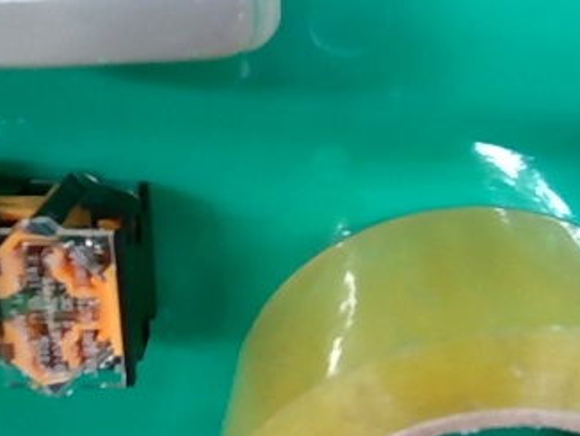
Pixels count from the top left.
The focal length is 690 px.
<question>how far is it the spot at <310, 66> to the spot at <415, 25>
[A] 0.8 inches
[B] 1.6 inches</question>
<answer>A</answer>
<question>Tell me: the spot at <459, 337> or the spot at <310, 66>, which is nearer the camera?
[A] the spot at <310, 66>
[B] the spot at <459, 337></question>
<answer>B</answer>
<question>Find the distance between the spot at <344, 47> and the camera.
[A] 5.2 inches
[B] 2.9 inches
[C] 1.6 inches</question>
<answer>A</answer>
